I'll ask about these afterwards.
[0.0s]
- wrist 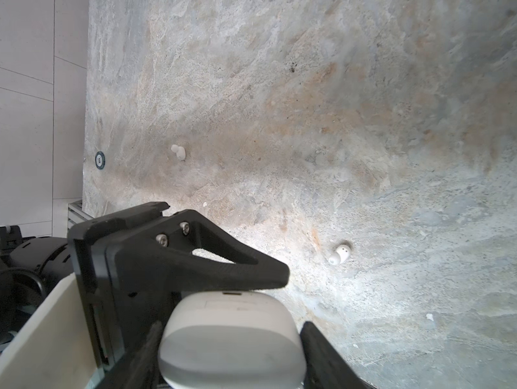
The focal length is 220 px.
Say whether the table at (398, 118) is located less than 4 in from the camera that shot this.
nope
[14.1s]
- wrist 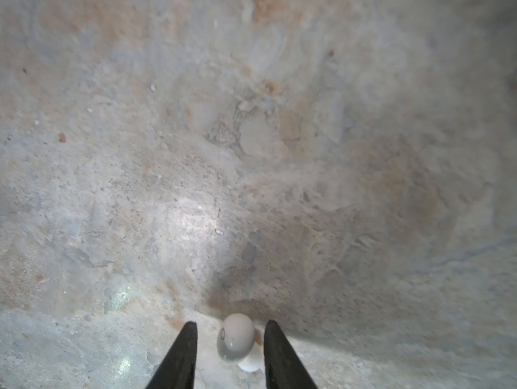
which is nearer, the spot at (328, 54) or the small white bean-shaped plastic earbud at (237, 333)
the spot at (328, 54)
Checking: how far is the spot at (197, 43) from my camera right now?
2.7 in
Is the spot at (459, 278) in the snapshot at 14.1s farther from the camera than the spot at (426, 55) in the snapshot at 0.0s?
nope
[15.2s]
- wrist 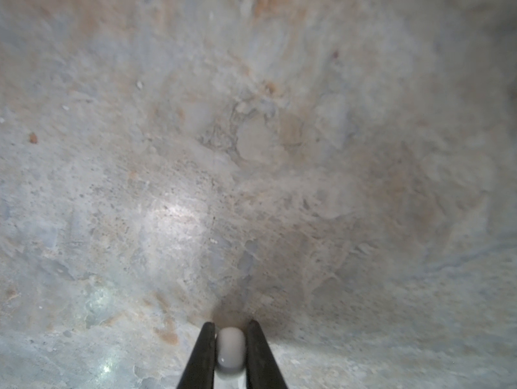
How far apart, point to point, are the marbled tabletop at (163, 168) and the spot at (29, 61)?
2.0 in
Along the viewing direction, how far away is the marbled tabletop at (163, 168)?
2.9 in
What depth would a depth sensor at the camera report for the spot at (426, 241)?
3.1 in
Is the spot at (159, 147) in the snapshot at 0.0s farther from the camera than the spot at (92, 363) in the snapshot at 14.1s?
yep
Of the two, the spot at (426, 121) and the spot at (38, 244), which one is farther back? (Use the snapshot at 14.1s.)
the spot at (38, 244)
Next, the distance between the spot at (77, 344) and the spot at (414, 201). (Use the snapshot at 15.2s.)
6.6 in
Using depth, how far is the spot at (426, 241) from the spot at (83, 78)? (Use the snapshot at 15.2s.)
4.8 in
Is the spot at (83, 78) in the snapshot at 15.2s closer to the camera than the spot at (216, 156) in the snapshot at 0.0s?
yep
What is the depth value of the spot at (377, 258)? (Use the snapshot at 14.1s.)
3.3 in
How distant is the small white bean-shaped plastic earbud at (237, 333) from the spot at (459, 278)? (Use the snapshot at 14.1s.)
3.2 in
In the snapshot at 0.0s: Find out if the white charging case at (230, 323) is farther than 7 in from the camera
nope
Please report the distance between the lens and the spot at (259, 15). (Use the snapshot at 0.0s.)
12.2 in
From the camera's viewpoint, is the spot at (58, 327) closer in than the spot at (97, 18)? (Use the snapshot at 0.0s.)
yep
